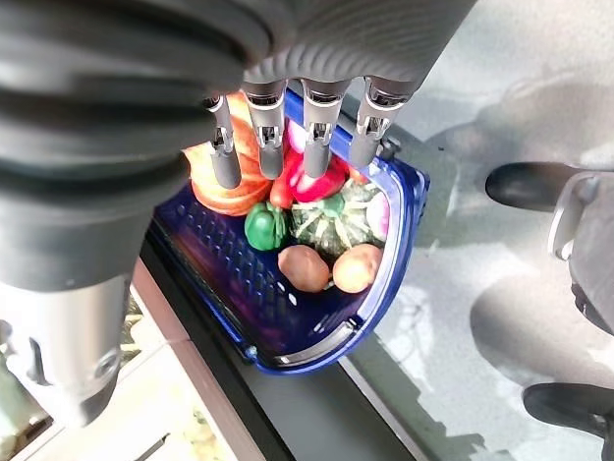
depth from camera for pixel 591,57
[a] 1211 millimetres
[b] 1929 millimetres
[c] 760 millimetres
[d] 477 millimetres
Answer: d
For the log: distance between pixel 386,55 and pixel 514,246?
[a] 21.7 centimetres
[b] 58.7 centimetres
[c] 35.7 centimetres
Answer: b
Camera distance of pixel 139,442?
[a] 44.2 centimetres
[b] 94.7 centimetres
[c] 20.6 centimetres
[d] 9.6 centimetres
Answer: a
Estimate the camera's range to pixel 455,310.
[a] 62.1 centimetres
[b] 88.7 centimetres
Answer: a
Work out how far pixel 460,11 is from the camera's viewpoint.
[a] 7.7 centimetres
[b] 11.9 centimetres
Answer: a
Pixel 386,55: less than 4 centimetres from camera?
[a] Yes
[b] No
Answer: b
